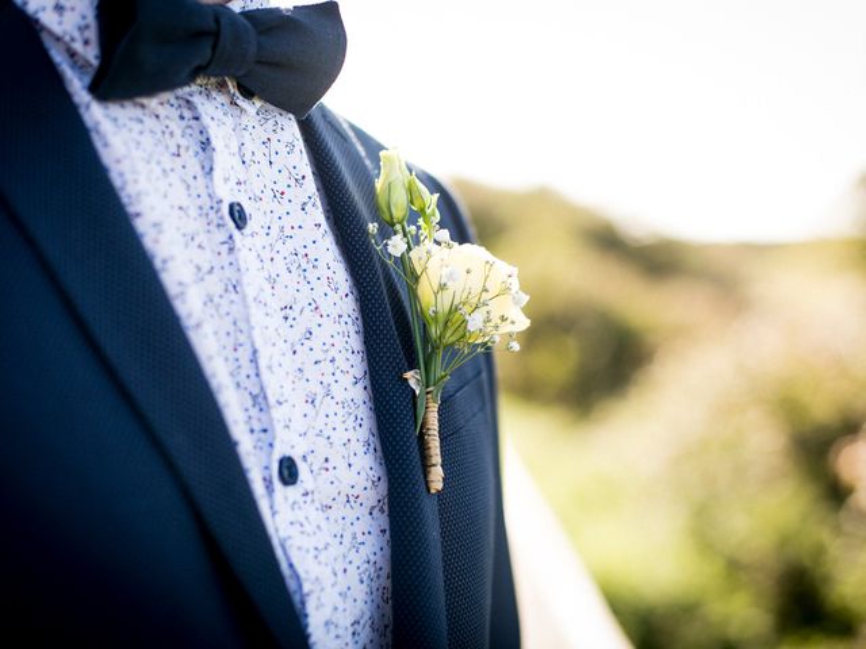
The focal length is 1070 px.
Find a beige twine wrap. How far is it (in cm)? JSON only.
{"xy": [432, 445], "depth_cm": 39.3}
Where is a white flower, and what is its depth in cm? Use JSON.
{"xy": [467, 294], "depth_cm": 38.4}
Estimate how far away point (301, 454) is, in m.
0.354
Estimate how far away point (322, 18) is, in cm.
39.8
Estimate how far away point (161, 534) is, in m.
0.327
